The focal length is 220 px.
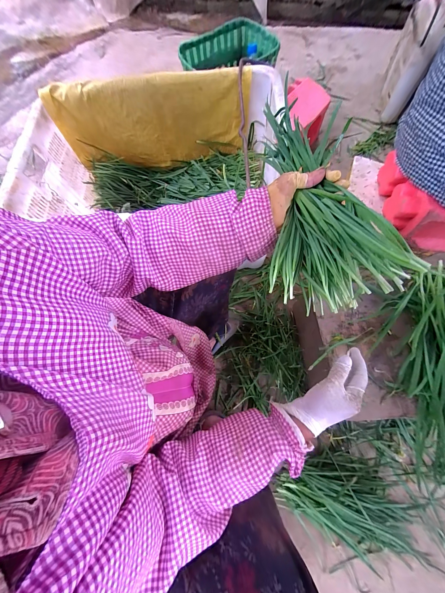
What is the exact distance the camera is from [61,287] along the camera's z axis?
0.230m

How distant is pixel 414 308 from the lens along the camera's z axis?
1.575 ft

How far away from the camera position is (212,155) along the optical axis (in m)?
0.763

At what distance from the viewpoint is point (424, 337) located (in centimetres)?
43.0

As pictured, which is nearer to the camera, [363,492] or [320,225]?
[320,225]

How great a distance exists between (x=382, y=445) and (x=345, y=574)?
30.7 cm

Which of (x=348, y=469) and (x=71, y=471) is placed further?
(x=348, y=469)

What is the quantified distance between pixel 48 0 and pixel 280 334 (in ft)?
7.474

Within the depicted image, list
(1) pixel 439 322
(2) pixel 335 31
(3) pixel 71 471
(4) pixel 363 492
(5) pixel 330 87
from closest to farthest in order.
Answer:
(3) pixel 71 471 → (1) pixel 439 322 → (4) pixel 363 492 → (5) pixel 330 87 → (2) pixel 335 31

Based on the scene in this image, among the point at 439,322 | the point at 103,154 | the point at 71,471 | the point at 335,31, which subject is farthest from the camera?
the point at 335,31

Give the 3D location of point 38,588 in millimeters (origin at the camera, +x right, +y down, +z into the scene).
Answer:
(-118, 188, 140)

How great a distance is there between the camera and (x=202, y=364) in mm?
486

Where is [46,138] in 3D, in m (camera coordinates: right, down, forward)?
(-0.474, -0.427, 0.586)

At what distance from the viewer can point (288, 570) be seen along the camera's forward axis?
0.264 metres

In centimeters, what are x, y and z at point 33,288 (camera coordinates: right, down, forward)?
(-17.4, -0.7, 20.1)

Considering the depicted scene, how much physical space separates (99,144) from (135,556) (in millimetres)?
963

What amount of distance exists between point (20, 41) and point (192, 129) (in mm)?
1692

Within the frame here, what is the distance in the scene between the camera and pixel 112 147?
732 mm

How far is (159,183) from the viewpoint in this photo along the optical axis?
0.774 m

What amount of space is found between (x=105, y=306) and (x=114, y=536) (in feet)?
0.771

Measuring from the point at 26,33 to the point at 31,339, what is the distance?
7.351 ft

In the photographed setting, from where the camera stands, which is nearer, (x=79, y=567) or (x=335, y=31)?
(x=79, y=567)

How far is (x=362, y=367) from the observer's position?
32.6cm
